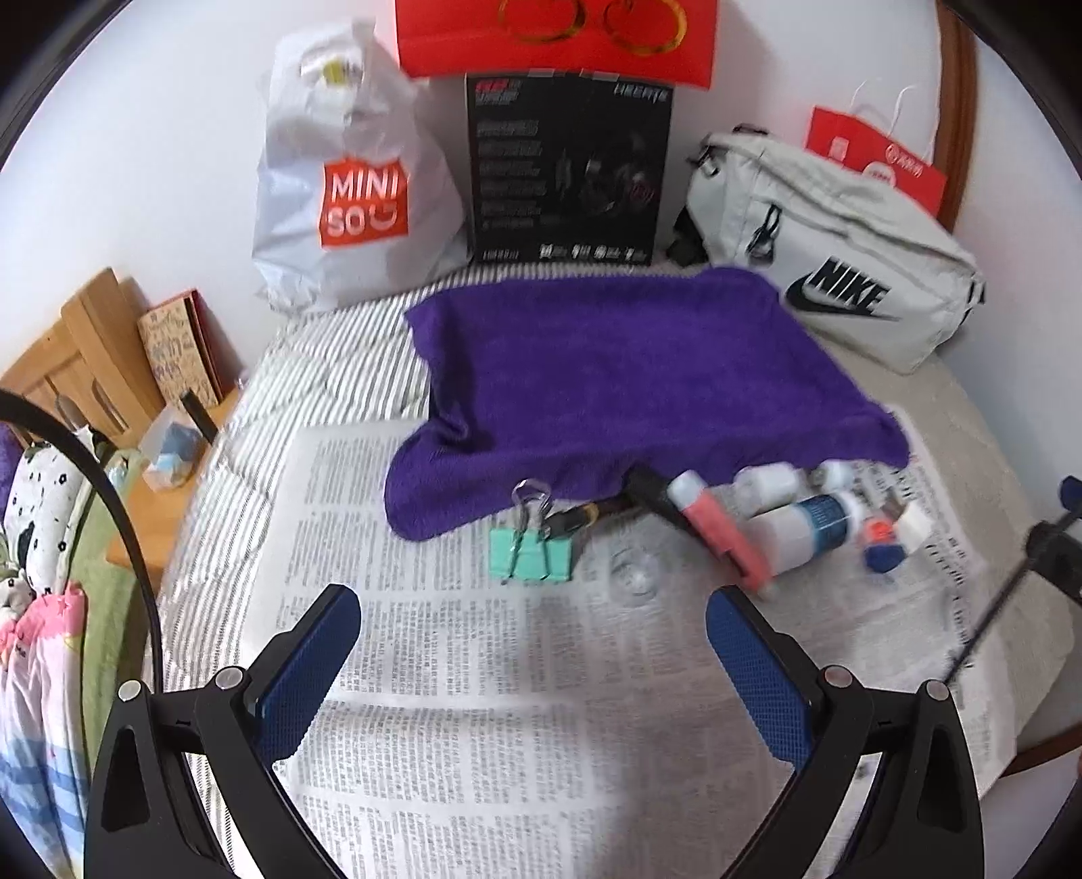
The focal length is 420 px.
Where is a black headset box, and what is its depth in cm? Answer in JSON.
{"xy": [565, 151], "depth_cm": 33.1}
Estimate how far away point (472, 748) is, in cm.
15.2
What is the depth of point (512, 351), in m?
0.33
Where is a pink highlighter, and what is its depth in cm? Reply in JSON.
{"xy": [715, 526], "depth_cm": 19.8}
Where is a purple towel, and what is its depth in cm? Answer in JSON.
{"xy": [565, 383], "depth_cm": 30.3}
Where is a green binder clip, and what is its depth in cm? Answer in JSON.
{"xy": [520, 554], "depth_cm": 21.0}
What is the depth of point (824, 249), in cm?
30.6
